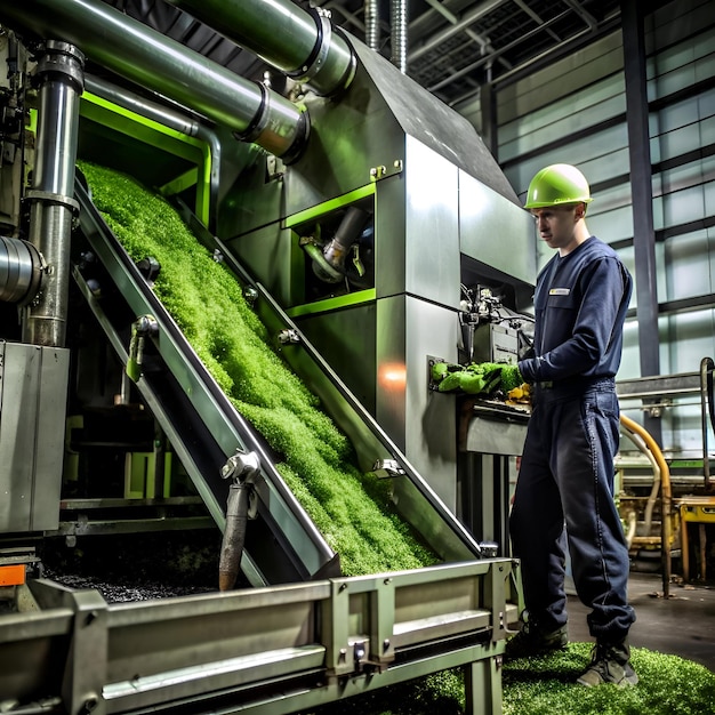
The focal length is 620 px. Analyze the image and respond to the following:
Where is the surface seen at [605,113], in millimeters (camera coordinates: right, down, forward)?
(2565, -2518, 6438)

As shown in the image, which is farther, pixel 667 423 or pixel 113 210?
pixel 667 423

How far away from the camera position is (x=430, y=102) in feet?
10.2

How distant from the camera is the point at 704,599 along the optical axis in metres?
3.79

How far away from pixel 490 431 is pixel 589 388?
69cm

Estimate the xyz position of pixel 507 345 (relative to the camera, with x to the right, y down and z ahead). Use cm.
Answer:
(68, -5, 281)

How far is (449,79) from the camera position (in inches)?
281

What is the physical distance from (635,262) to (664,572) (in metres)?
3.24

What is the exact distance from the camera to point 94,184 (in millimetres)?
2668

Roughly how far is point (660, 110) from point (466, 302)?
4711 millimetres

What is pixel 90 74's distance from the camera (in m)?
2.94

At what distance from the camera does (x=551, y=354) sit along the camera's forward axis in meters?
1.93

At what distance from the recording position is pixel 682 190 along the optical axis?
5.92 metres

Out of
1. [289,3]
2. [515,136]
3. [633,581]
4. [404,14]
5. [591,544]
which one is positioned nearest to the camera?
[591,544]

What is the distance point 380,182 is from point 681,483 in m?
4.27

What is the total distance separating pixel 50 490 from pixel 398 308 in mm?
1296

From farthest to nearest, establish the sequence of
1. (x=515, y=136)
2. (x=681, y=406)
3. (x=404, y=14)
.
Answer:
(x=515, y=136) → (x=681, y=406) → (x=404, y=14)

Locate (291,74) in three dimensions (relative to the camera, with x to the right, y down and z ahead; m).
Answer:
(-0.27, -1.16, 2.56)

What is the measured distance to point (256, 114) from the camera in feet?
8.65

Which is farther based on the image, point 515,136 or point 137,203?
point 515,136

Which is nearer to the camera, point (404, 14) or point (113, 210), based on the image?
point (113, 210)

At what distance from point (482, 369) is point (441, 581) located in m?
1.00

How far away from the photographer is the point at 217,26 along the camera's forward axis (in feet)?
7.37
